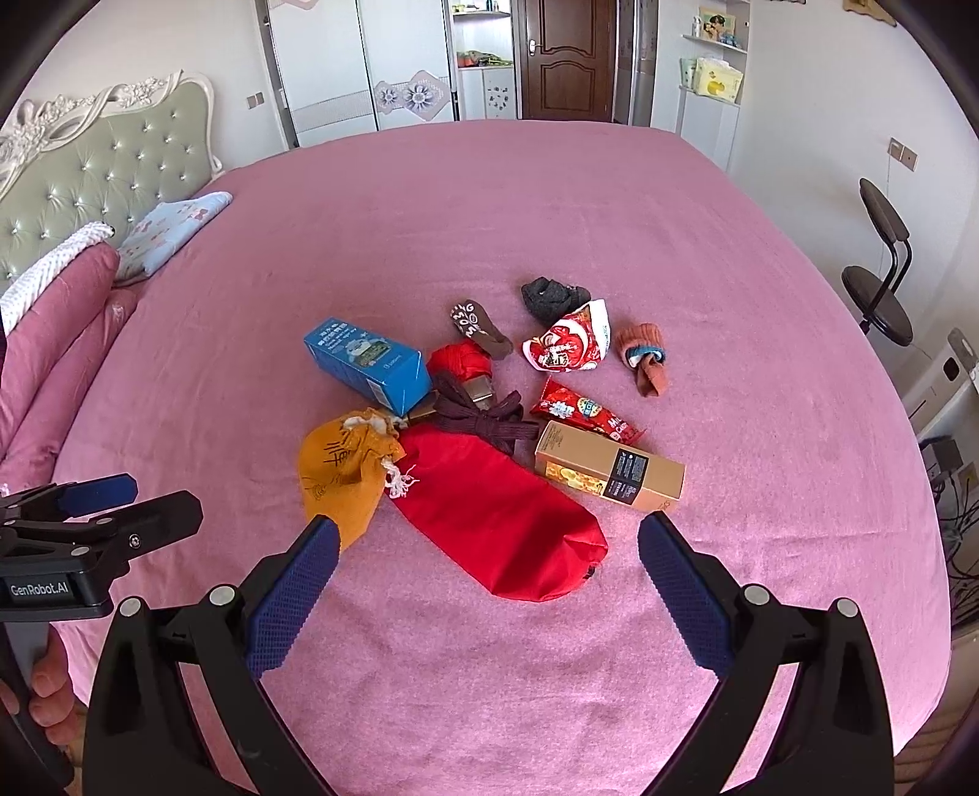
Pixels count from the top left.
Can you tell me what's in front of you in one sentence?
Socks, boxes, cloth pouches and red packets are piled on a large bed with a pink cover, with a gripper reaching in from the near side.
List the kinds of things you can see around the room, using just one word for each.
Bed, headboard, chair, door, wardrobe, shelves, socks, boxes, pouches, packets
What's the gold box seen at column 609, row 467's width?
Approximately 1.9in.
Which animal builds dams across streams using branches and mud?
The beaver
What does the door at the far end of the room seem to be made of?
It seems to be made of wood.
